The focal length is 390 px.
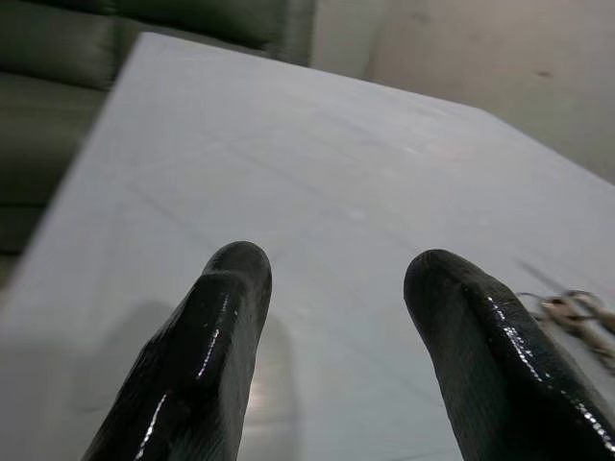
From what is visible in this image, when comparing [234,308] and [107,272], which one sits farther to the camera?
[107,272]

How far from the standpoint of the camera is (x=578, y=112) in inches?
34.32

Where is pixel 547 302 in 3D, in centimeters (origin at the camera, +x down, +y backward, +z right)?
(4.5, -25.0, 15.4)

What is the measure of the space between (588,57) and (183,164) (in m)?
0.987

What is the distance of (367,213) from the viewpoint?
0.953 ft

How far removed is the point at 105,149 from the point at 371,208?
0.198 m

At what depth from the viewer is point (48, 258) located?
16.8 centimetres

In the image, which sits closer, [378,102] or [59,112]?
[378,102]

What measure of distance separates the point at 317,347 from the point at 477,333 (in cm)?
10.8

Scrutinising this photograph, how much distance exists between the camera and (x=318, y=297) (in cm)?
19.6

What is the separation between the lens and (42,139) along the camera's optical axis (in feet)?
2.714

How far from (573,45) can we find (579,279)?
2.806ft

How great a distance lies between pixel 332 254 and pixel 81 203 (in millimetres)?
143

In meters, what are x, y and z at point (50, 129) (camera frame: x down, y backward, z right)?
(-0.228, -0.839, -0.573)

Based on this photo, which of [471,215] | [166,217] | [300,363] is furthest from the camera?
[471,215]

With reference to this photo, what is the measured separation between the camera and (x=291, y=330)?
0.566ft

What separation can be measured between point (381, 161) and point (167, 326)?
1.196 feet

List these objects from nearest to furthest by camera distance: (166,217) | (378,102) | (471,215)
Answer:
(166,217) < (471,215) < (378,102)

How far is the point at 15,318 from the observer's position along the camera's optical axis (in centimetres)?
13.9

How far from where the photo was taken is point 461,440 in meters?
0.076

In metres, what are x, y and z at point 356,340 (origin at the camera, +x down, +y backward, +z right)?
(0.050, -0.178, 0.021)

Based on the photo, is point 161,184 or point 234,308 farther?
point 161,184

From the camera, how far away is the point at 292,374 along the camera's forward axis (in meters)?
0.153
